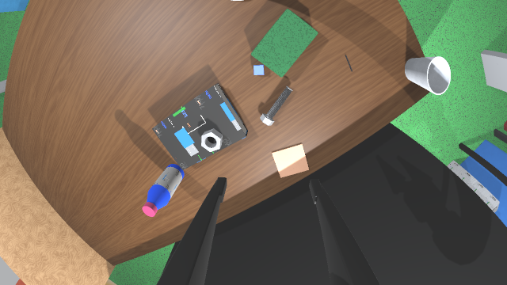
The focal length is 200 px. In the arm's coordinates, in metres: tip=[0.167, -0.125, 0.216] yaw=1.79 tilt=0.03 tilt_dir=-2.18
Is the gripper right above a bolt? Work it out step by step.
Bolt: at (276, 107)
Spot straight below the gripper: (268, 103)
Error right in the picture ≈ 0.015 m
Error up in the picture ≈ -0.002 m
Picture right, in the arm's axes = (cos(yaw), sin(yaw)) = (cos(1.79), sin(1.79)) = (-0.217, 0.976)
Picture up, in the arm's axes = (-sin(yaw), cos(yaw)) = (-0.976, -0.217)
Move = error right * picture right + error up * picture up = 0.015 * (-0.217, 0.976) + (-0.002) * (-0.976, -0.217) = (-0.001, 0.015) m
New position = tip + move = (0.167, -0.125) + (-0.001, 0.015) = (0.166, -0.110) m
Length of the move = sqrt((-0.001)^2 + 0.015^2) = 0.015 m
Lined up (within 0.02 m)? 0.015 < 0.02, so yes
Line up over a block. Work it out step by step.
Block: at (258, 70)
Spot straight below the gripper: (268, 103)
Error right in the picture ≈ -0.020 m
Error up in the picture ≈ 0.071 m
Picture right, in the arm's axes = (cos(yaw), sin(yaw)) = (cos(1.79), sin(1.79)) = (-0.217, 0.976)
Picture up, in the arm's axes = (-sin(yaw), cos(yaw)) = (-0.976, -0.217)
Move = error right * picture right + error up * picture up = -0.020 * (-0.217, 0.976) + 0.071 * (-0.976, -0.217) = (-0.065, -0.035) m
New position = tip + move = (0.167, -0.125) + (-0.065, -0.035) = (0.102, -0.160) m
Length of the move = sqrt((-0.065)^2 + (-0.035)^2) = 0.074 m
Lined up already (within 0.02 m)? 0.074 >= 0.02, so no
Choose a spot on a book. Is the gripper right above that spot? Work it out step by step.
Book: at (198, 122)
Spot straight below the gripper: (268, 103)
Error right in the picture ≈ -0.141 m
Error up in the picture ≈ -0.029 m
Picture right, in the arm's axes = (cos(yaw), sin(yaw)) = (cos(1.79), sin(1.79)) = (-0.217, 0.976)
Picture up, in the arm's axes = (-sin(yaw), cos(yaw)) = (-0.976, -0.217)
Move = error right * picture right + error up * picture up = -0.141 * (-0.217, 0.976) + (-0.029) * (-0.976, -0.217) = (0.059, -0.131) m
New position = tip + move = (0.167, -0.125) + (0.059, -0.131) = (0.226, -0.256) m
Length of the move = sqrt(0.059^2 + (-0.131)^2) = 0.144 m
Lined up (within 0.02 m)? 0.144 >= 0.02, so no
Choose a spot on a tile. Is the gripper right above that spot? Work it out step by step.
Tile: at (291, 161)
Spot straight below the gripper: (268, 103)
Error right in the picture ≈ 0.054 m
Error up in the picture ≈ -0.131 m
Picture right, in the arm's axes = (cos(yaw), sin(yaw)) = (cos(1.79), sin(1.79)) = (-0.217, 0.976)
Picture up, in the arm's axes = (-sin(yaw), cos(yaw)) = (-0.976, -0.217)
Move = error right * picture right + error up * picture up = 0.054 * (-0.217, 0.976) + (-0.131) * (-0.976, -0.217) = (0.116, 0.081) m
New position = tip + move = (0.167, -0.125) + (0.116, 0.081) = (0.283, -0.044) m
Length of the move = sqrt(0.116^2 + 0.081^2) = 0.141 m
Lined up (within 0.02 m)? 0.141 >= 0.02, so no
